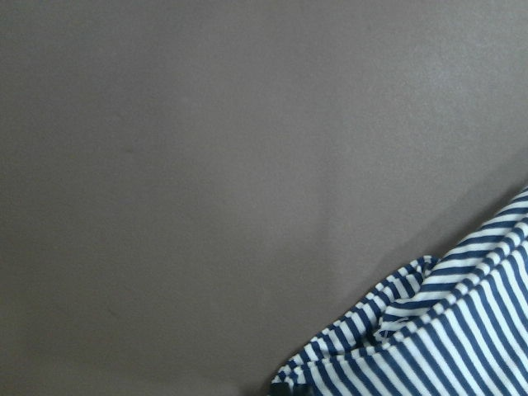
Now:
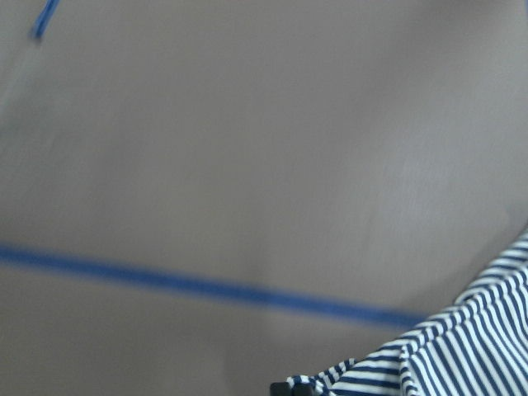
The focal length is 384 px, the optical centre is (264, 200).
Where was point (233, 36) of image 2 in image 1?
out of view
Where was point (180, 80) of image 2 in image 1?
out of view
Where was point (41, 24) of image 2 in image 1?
out of view
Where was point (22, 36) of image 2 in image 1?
out of view
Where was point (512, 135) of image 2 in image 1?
out of view
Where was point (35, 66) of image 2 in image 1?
out of view
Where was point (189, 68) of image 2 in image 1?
out of view
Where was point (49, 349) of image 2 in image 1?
out of view
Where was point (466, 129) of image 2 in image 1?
out of view
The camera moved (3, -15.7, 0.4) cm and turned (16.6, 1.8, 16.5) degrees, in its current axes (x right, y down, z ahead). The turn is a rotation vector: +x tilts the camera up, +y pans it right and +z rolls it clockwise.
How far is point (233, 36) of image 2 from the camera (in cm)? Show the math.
Same point in image 1: out of view, so can't triangulate
Depth ≈ 30.4 cm
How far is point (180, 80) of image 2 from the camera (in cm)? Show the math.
Same point in image 1: out of view, so can't triangulate
Depth ≈ 28.3 cm
